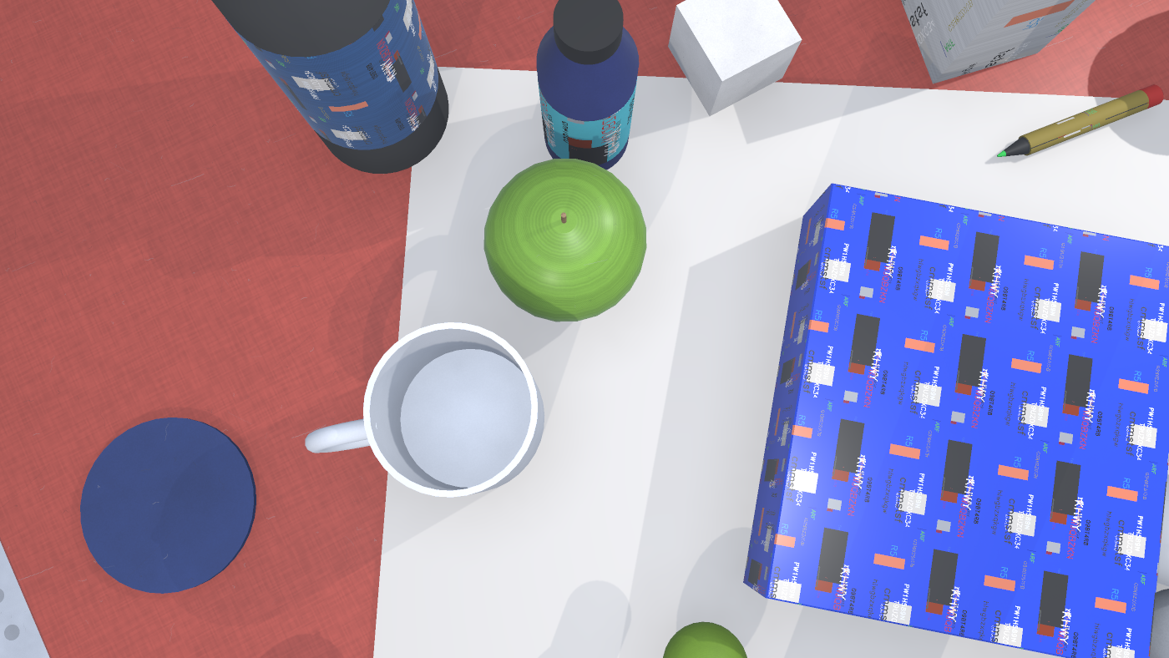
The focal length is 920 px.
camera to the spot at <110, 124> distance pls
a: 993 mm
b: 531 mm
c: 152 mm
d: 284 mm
b: 531 mm
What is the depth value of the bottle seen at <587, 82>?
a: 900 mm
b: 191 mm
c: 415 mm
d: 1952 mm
c: 415 mm
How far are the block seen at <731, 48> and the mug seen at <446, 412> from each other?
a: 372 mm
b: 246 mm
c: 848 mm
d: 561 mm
b: 246 mm
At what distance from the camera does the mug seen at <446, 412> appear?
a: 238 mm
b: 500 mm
b: 500 mm
